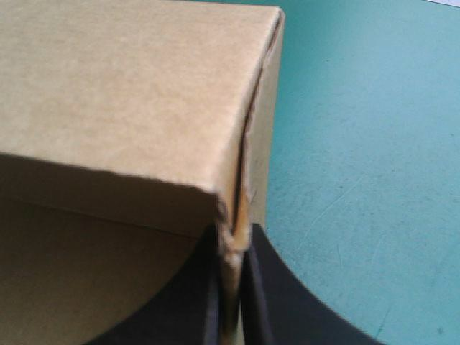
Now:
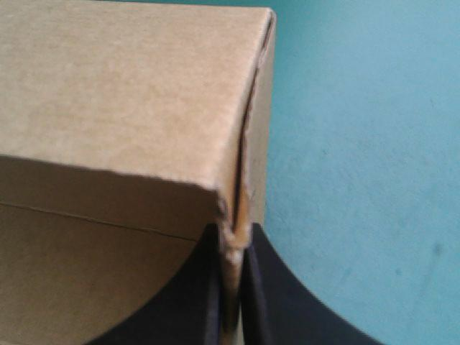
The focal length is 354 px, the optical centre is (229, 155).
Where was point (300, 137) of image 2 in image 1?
[313, 171]
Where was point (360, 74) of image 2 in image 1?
[374, 108]
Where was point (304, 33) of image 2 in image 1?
[313, 69]
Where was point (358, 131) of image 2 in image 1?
[377, 165]
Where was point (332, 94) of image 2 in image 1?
[346, 127]
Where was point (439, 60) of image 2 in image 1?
[456, 96]
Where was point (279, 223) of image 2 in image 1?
[293, 265]
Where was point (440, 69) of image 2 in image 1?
[458, 105]
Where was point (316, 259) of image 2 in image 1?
[338, 310]
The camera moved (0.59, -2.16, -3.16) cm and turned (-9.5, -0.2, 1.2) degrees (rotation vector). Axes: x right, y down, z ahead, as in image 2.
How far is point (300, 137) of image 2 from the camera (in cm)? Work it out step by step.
Same point in image 1: (313, 171)
Lens distortion: small
Without the rotation = (313, 171) rotated by (9.5, 0.2, -1.2) degrees = (315, 110)
Shift in y = 110 - 137 = -27 px
Pixels from centre = 110 - 155 = -45 px
Depth = (focal length * move down - pixels from centre * move ahead) / shift = (354 * (-2.16) - (-45) * (-3.16)) / (-27) = (-764.64 - 142.2) / (-27) = -906.84 / (-27) = 33.6 cm
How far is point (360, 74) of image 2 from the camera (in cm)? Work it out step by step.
Same point in image 1: (374, 108)
Lens distortion: small
Without the rotation = (374, 108) rotated by (9.5, 0.2, -1.2) degrees = (379, 43)
Shift in y = 43 - 74 = -31 px
Pixels from centre = 43 - 155 = -112 px
Depth = (focal length * move down - pixels from centre * move ahead) / shift = (354 * (-2.16) - (-112) * (-3.16)) / (-31) = (-764.64 - 353.92) / (-31) = -1118.56 / (-31) = 36.1 cm
